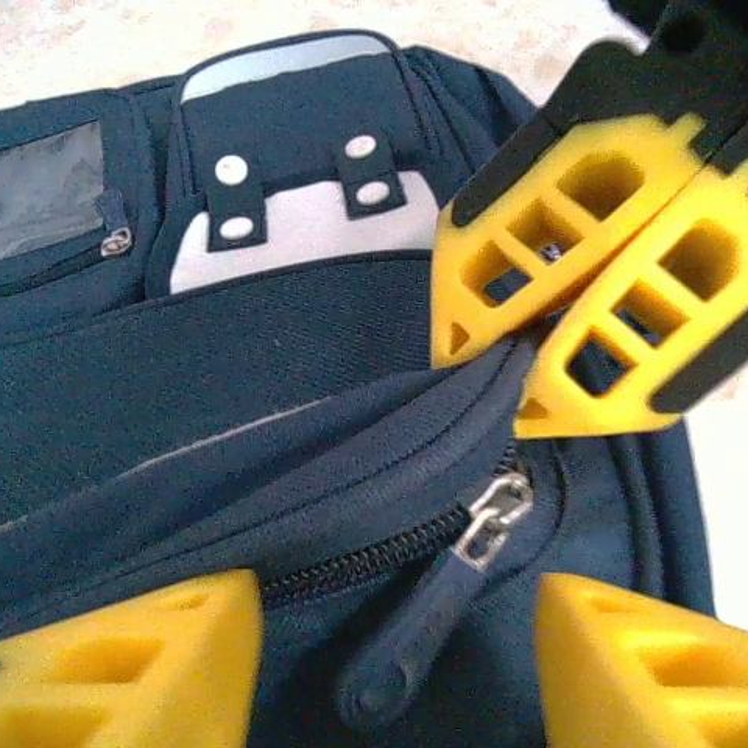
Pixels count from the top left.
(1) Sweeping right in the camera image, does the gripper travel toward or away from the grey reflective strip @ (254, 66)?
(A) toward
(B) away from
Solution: (B)
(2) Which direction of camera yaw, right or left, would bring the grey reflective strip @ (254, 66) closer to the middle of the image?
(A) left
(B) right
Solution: (A)
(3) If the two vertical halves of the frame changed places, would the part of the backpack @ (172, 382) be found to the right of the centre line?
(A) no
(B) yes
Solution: (B)
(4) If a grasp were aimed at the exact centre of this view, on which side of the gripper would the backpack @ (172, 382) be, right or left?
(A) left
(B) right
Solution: (A)
